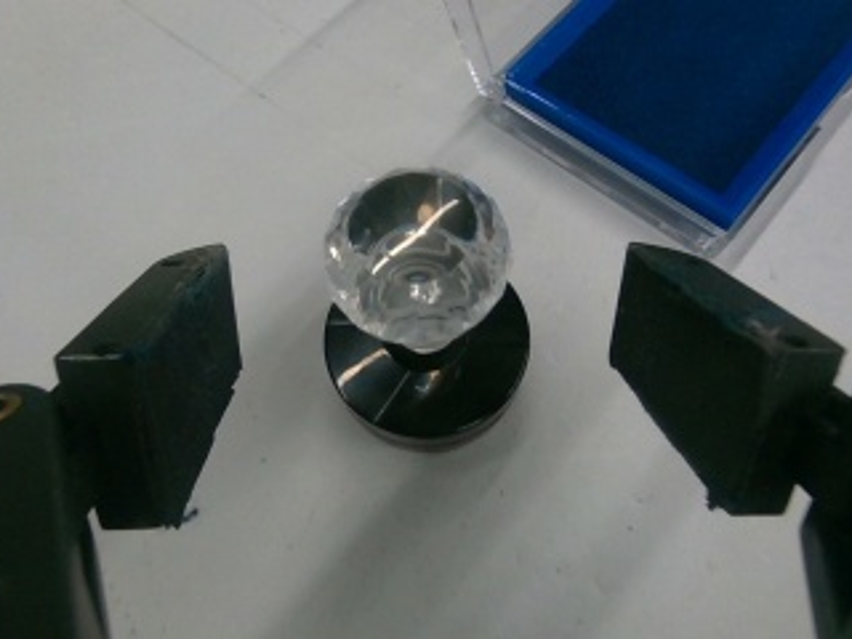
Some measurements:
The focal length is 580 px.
Question: 2 cm: is the faceted crystal knob at <419, 240> wider than that? (yes/no)
Answer: yes

Question: Tell me the distance from the viewpoint to the black disc. A rough figure will do.
Answer: 14 cm

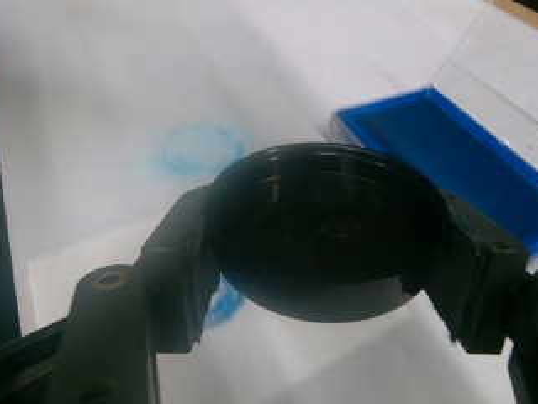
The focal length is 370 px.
Question: 3.4 cm: is the blue round imprint at <202, 148> wider than that? (yes/no)
Answer: yes

Question: Tell me the distance from the viewpoint to the blue round imprint at <202, 148>. A rough figure will do.
Answer: 22 cm

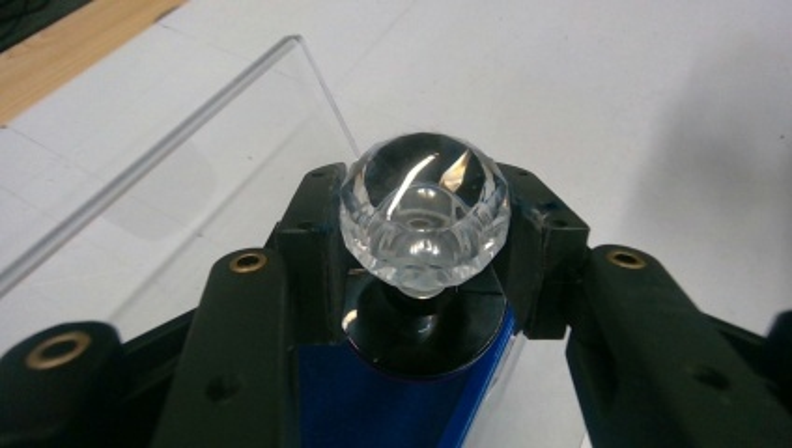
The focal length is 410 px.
Question: Tell me the distance from the viewpoint to the faceted crystal knob. A rough figure will do.
Answer: 9 cm

